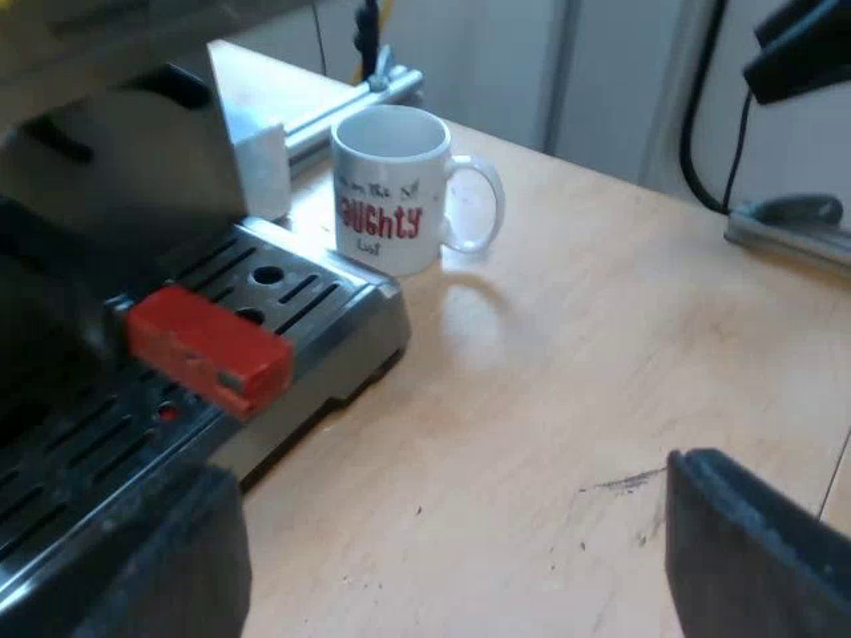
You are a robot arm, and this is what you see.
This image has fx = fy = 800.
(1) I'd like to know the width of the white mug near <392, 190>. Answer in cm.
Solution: ~11.6 centimetres
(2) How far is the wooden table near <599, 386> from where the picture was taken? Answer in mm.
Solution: ~502 millimetres
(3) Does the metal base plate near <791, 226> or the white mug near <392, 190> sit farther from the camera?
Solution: the metal base plate
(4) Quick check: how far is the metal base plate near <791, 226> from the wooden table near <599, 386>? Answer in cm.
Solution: ~23.5 centimetres
